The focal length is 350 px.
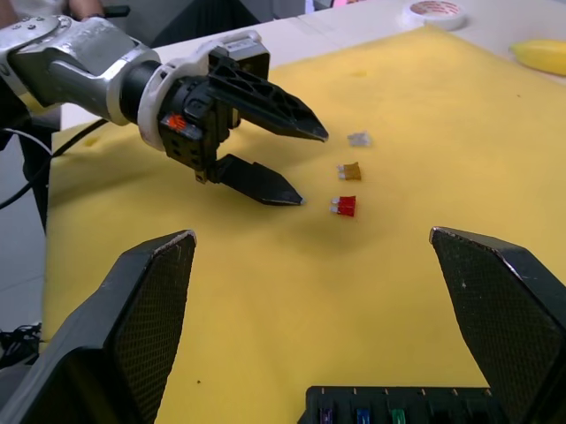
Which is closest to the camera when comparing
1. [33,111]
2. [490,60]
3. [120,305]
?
[120,305]

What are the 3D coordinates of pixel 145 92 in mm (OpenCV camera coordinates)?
(-86, -73, 214)

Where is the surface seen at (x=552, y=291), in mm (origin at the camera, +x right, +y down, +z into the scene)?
(50, 15, 64)

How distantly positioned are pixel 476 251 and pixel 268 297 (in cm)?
14.6

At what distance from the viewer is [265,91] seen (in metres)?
0.20

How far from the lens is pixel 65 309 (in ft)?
0.70

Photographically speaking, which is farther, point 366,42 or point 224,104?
point 366,42

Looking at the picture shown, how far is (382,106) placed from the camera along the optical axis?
1.155ft

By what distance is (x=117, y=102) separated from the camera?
0.754 ft

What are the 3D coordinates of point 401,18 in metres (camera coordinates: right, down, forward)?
(0.184, -0.301, 0.542)

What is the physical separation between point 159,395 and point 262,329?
0.12m

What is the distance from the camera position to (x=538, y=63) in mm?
396

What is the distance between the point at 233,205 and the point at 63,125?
0.24 m

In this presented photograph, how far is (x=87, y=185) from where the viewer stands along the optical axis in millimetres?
294

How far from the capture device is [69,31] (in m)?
0.22

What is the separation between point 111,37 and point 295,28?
37.9cm

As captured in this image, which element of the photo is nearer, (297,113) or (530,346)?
(530,346)

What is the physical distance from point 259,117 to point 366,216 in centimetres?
10.7

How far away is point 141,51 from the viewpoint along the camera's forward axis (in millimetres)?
232

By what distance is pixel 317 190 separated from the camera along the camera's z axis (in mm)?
273

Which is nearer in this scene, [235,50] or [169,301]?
[169,301]

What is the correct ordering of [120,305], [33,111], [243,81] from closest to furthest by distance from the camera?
[120,305] → [243,81] → [33,111]

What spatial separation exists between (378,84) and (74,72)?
296 millimetres
